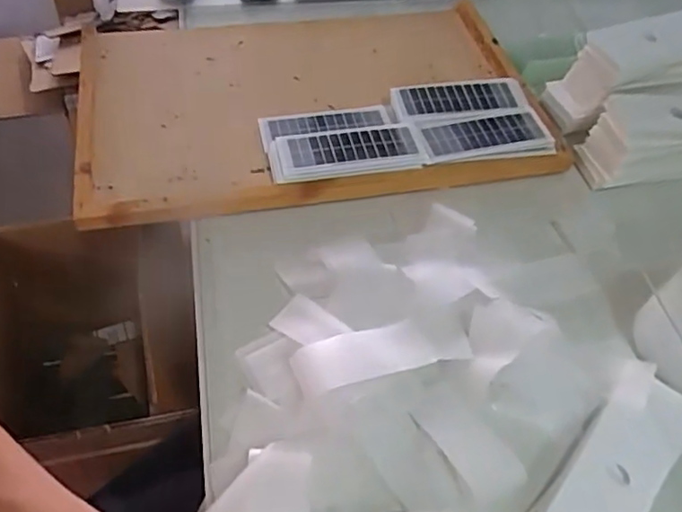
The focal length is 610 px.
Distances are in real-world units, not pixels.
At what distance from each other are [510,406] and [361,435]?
0.387 ft

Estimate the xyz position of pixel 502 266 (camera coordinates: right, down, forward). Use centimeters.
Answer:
(14.4, 0.7, 56.9)

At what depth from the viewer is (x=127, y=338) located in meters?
1.022

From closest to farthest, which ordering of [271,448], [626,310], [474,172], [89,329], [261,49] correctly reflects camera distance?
[271,448]
[626,310]
[474,172]
[261,49]
[89,329]

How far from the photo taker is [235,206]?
58.2cm

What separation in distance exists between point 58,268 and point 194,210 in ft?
1.299

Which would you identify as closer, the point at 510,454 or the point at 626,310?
the point at 510,454

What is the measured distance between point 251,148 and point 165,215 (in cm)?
12.0

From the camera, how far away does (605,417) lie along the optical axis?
1.640ft

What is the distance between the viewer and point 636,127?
2.022 ft

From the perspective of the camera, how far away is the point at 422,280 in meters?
0.537

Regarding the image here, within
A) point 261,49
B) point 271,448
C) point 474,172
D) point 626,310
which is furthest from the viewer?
point 261,49

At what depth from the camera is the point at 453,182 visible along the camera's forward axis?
0.634m

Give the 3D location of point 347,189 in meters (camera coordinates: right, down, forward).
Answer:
(0.005, -0.067, 0.598)

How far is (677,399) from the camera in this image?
1.681 ft

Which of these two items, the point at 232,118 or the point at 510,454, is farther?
the point at 232,118

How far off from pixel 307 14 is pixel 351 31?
80mm

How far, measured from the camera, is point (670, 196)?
0.672 m

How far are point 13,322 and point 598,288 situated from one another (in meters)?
0.799

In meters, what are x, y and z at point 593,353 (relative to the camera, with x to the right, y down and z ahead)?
(0.211, 0.079, 0.541)

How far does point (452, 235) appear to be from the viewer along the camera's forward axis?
0.588 metres

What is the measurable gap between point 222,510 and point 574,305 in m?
0.346

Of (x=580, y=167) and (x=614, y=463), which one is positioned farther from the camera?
(x=580, y=167)
